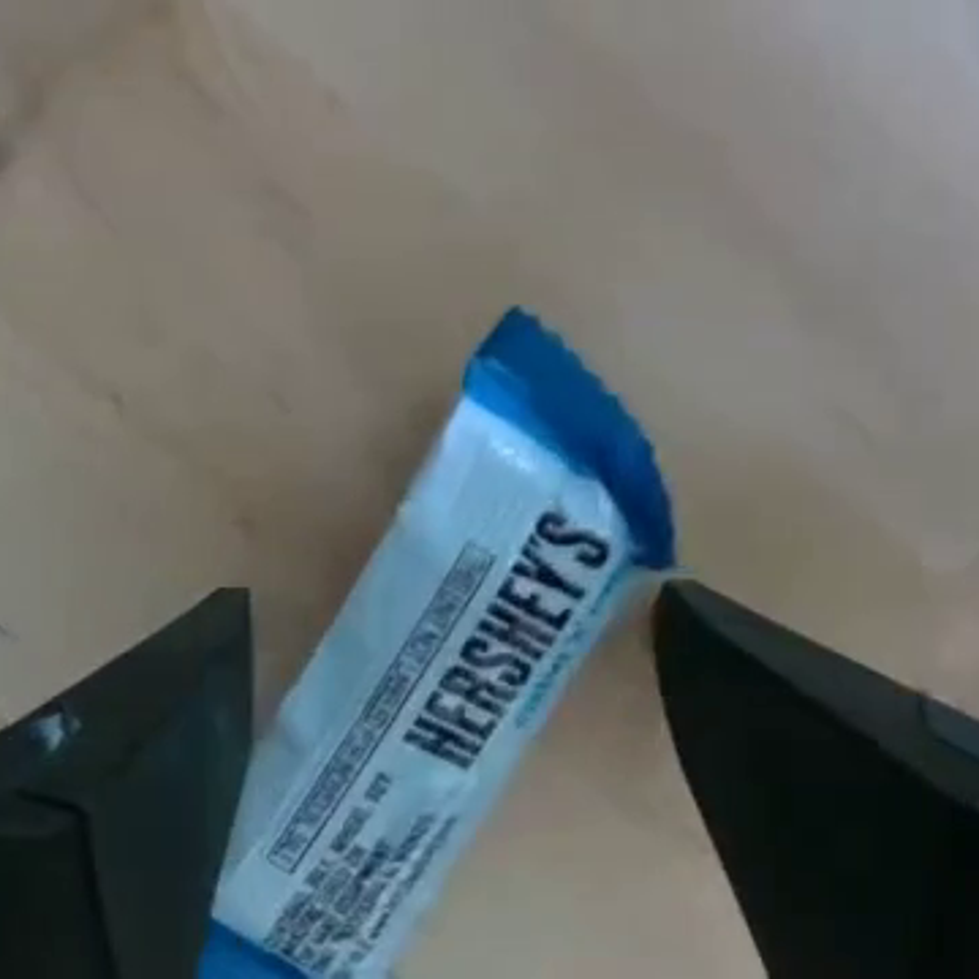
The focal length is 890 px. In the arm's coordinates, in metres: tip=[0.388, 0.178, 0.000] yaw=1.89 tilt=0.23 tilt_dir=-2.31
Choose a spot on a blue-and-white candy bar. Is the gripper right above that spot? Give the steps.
Blue-and-white candy bar: pixel (441, 697)
Going straight down, the gripper lands at: (482, 638)
Error right in the image ≈ -0.004 m
Error up in the image ≈ -0.004 m
Image right, in the arm's axes = (cos(yaw), sin(yaw)) = (cos(1.89), sin(1.89)) = (-0.314, 0.949)
Image up, in the arm's axes = (-sin(yaw), cos(yaw)) = (-0.949, -0.314)
Move = error right · image right + error up · image up = -0.004 · (-0.314, 0.949) + (-0.004) · (-0.949, -0.314) = (0.005, -0.003) m
New position = tip + move = (0.388, 0.178) + (0.005, -0.003) = (0.393, 0.175) m
Length of the move = √(0.005² + (-0.003)²) = 0.006 m
Lined up (within 0.02 m)? 0.006 < 0.02, so yes
